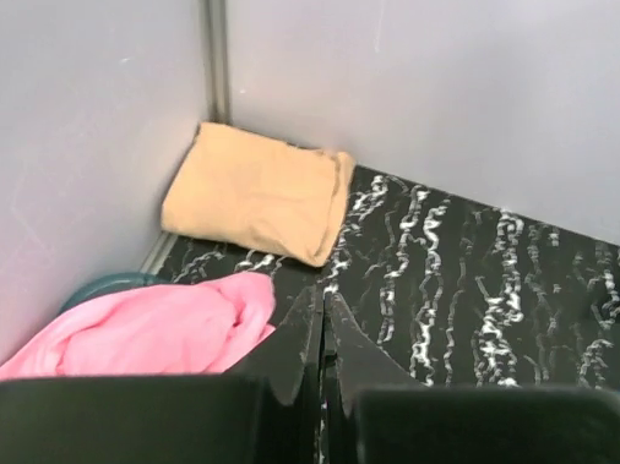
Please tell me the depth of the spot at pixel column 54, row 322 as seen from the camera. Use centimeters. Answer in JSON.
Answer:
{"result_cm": 51.7}
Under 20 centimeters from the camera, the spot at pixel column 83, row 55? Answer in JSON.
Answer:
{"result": false}
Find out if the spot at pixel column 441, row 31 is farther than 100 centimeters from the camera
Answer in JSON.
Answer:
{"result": false}
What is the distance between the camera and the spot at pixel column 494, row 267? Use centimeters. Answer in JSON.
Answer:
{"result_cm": 76.0}
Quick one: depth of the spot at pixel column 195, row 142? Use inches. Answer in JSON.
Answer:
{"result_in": 31.3}
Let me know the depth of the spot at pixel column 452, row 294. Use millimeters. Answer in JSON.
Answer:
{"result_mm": 725}
